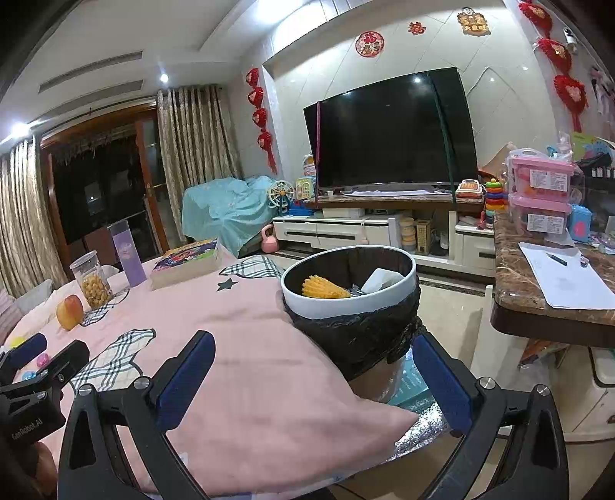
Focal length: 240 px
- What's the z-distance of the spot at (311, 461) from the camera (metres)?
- 0.129 metres
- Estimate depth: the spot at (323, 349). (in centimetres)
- 26.4 centimetres
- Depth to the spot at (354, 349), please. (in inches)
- 10.2 inches
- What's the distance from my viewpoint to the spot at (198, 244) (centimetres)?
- 62.6 centimetres
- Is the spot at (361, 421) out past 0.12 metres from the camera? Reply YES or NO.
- YES
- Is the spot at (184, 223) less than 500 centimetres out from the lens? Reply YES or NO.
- YES
